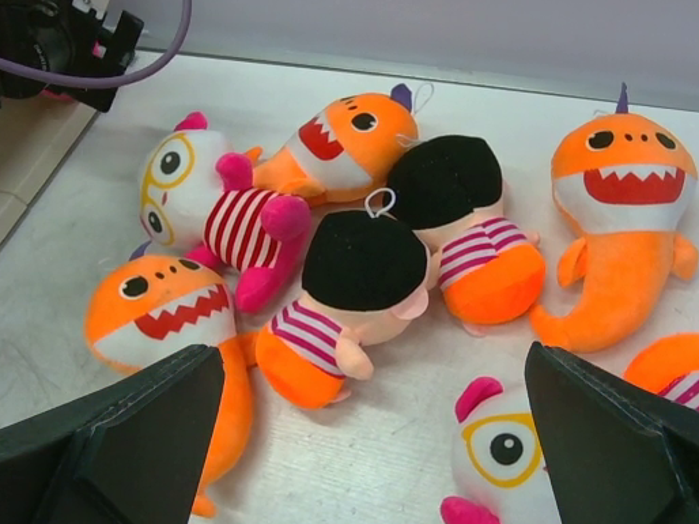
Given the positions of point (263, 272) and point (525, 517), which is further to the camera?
point (263, 272)

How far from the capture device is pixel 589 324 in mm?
418

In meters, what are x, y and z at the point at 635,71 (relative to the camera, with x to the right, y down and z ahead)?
(0.318, -0.212, 0.584)

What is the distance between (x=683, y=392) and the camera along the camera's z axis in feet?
1.14

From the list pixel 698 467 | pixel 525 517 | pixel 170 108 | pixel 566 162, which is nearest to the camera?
pixel 698 467

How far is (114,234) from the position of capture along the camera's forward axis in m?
0.60

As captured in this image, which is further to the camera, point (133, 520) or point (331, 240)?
point (331, 240)

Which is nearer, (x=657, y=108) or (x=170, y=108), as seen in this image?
(x=657, y=108)

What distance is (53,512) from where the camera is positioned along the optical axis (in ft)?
0.25

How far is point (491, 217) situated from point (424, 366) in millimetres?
140

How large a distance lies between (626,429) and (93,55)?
56.0 centimetres

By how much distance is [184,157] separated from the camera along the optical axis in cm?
49.8

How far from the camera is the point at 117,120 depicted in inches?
27.64

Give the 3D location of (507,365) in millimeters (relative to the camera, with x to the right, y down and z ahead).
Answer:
(135, 88, 448)

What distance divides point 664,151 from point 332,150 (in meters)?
0.28

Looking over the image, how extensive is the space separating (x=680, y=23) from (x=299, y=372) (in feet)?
1.65

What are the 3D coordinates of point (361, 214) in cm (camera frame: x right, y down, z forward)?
(1.0, -3.8, 43.2)

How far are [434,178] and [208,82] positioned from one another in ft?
1.30

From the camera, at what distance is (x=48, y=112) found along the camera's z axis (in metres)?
0.69

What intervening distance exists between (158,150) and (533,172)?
1.214ft

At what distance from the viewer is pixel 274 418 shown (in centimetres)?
46.2

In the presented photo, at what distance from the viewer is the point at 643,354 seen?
15.05 inches

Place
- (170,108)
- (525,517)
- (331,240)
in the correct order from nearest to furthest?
(525,517)
(331,240)
(170,108)
